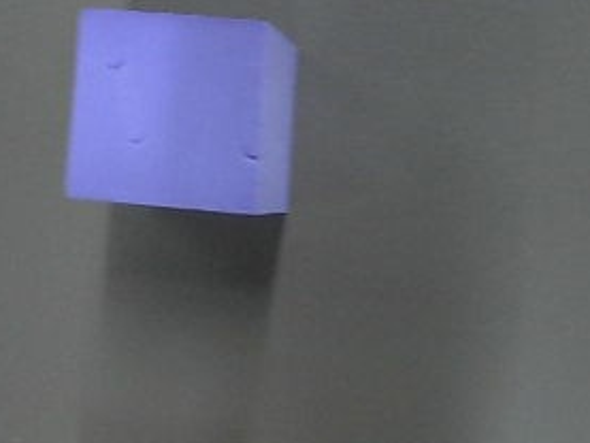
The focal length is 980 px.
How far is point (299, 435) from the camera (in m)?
0.353
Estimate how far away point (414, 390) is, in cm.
34.9
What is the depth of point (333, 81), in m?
0.361
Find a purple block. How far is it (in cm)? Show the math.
Location: (179, 122)
Edges: (175, 208), (191, 14)
Span in the image = √((191 − 175)² + (208 − 14)²) = 195 px
True span ≈ 6.0 cm
Depth = focal length × true span / span in the image = 980 × 6.0 / 195 = 30.2 cm
